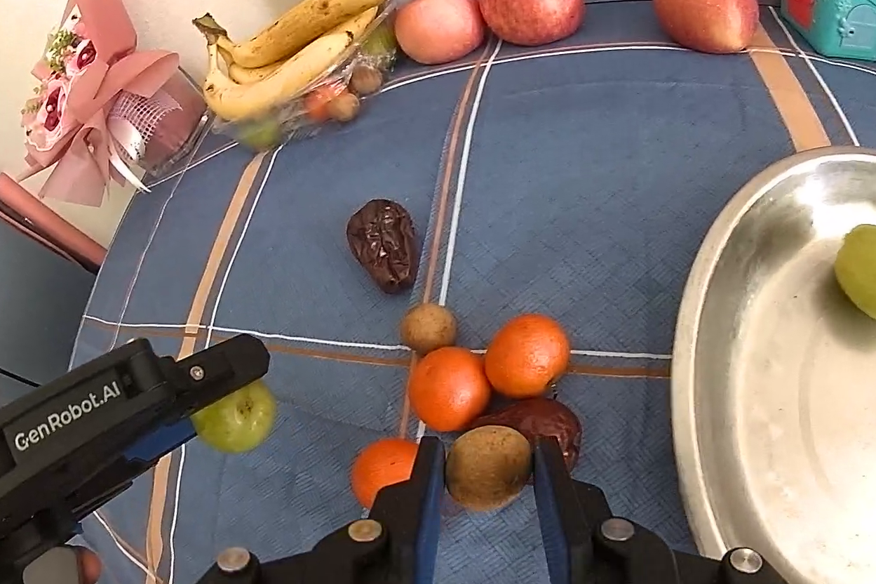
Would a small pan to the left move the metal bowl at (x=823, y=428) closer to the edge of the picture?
yes

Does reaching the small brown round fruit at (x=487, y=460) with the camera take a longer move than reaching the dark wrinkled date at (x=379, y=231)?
no

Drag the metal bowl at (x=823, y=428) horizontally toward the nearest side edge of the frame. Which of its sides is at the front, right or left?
right

